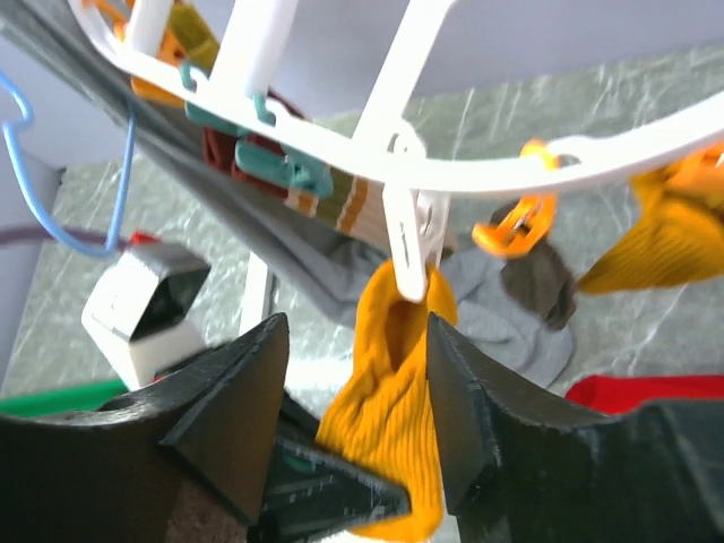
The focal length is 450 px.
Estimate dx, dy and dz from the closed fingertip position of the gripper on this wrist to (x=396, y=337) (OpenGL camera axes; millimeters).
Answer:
(18, -14, -62)

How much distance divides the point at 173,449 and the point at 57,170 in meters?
1.051

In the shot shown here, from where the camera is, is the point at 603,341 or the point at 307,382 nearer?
the point at 603,341

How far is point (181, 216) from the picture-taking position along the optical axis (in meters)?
0.718

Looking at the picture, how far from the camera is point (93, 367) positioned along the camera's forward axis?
26.85 inches

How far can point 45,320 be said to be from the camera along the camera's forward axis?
2.459 ft

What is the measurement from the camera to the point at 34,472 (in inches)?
1.72

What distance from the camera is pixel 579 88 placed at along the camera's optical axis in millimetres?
560

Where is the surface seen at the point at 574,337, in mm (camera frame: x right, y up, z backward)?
(217, -73, -473)

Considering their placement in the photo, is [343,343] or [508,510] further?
[343,343]

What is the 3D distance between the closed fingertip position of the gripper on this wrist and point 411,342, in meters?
0.068

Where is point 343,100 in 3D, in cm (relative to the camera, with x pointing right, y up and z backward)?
(-4.0, 24.9, -65.5)

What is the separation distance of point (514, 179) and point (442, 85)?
21.70 inches

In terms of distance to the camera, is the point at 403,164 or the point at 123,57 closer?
the point at 403,164

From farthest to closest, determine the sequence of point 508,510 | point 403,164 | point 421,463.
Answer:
point 421,463, point 403,164, point 508,510

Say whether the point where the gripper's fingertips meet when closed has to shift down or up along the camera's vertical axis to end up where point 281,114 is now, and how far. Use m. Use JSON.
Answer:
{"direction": "up", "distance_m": 0.080}

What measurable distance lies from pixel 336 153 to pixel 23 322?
2.832ft

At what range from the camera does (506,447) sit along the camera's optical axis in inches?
2.38

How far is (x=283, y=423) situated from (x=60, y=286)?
0.731 metres

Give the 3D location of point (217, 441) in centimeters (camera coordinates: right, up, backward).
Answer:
(-2.9, -3.3, -8.4)

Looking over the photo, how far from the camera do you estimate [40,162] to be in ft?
2.844

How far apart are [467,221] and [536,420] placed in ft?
1.662

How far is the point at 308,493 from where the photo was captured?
0.214 m

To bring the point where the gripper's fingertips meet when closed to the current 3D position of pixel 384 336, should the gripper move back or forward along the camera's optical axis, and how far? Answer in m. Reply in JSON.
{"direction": "forward", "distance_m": 0.060}

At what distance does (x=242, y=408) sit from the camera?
99 millimetres

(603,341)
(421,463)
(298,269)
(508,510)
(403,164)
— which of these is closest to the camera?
(508,510)

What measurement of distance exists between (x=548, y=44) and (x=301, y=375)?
513 mm
